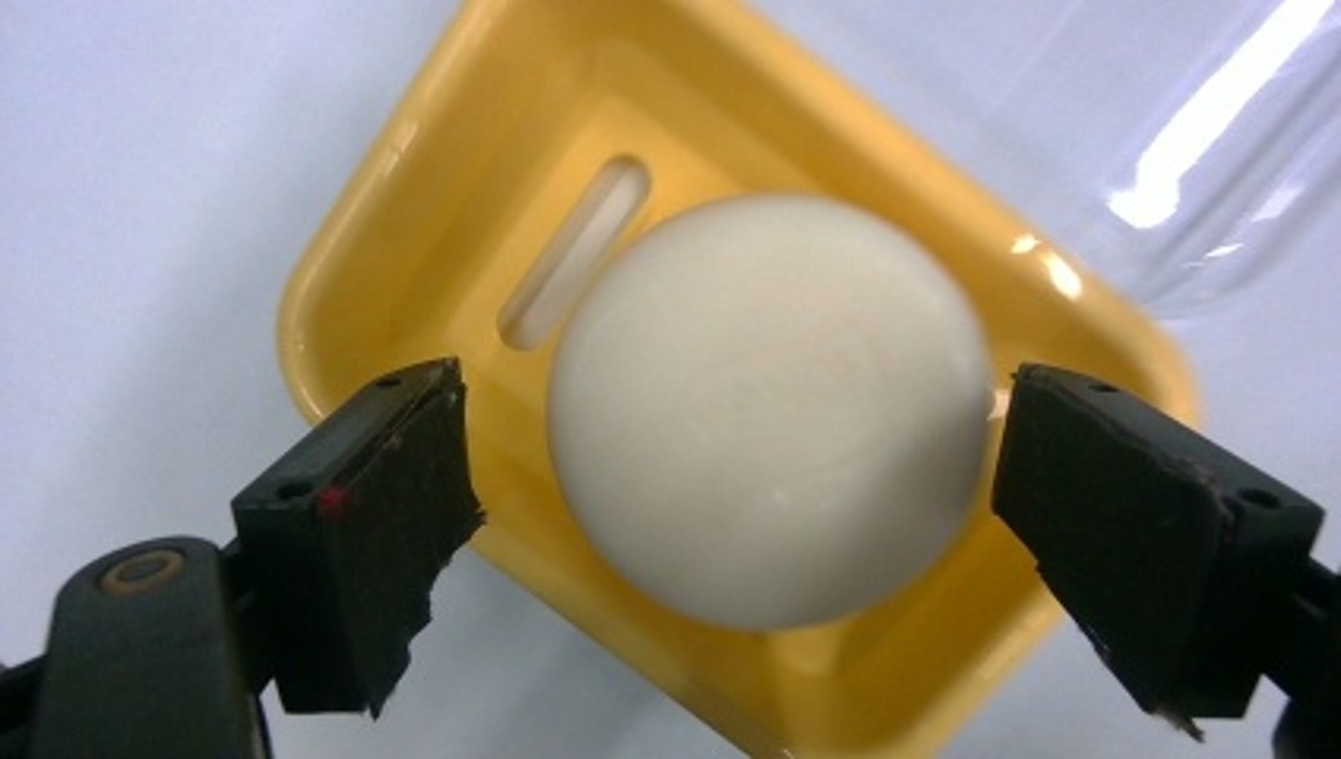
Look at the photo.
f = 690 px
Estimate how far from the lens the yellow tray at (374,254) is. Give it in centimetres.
12.3 centimetres, roughly.

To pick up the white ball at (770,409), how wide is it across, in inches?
Around 2.6 inches across.

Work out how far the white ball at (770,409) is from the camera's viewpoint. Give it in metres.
0.103 metres.

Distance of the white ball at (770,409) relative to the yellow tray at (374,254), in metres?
Somewhere around 0.076 metres.

